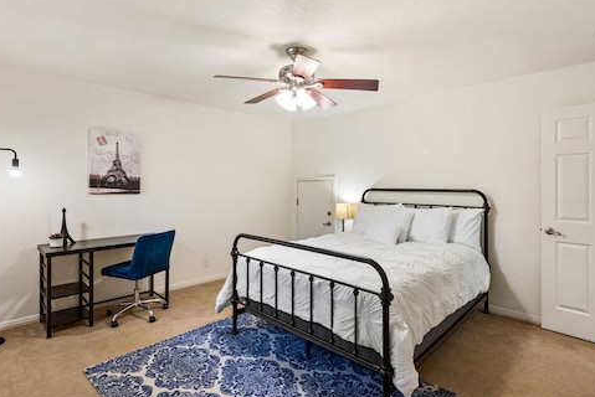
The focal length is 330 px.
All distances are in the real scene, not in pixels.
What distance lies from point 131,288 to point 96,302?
1.25 feet

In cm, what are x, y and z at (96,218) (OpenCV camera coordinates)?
(-225, 22, 379)

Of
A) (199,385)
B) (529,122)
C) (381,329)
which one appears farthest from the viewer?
(529,122)

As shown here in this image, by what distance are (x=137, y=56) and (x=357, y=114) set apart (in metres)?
2.99

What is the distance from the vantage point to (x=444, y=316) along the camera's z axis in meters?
2.50

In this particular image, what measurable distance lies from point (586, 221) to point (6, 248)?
5.43 m

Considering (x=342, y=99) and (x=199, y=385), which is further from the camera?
(x=342, y=99)

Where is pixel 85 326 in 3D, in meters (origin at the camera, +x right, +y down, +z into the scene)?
(-2.06, 1.24, 3.34)

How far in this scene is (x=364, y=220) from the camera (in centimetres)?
416

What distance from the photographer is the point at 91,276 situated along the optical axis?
10.7 ft

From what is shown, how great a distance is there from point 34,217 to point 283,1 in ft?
10.7

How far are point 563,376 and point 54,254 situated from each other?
430cm

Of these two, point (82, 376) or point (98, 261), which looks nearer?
point (82, 376)

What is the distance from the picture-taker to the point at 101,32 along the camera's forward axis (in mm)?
2452

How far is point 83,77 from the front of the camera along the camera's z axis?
3505 mm

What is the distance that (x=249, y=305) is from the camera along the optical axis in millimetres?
2995

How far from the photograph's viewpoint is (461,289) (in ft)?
9.20

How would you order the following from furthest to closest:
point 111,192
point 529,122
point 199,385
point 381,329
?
point 111,192 → point 529,122 → point 199,385 → point 381,329

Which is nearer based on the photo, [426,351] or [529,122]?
[426,351]

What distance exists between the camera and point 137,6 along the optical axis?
208cm

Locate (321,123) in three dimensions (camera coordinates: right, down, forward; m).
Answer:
(0.39, -1.24, 5.33)

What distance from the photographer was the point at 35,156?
3.38 m

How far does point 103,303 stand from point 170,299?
711mm
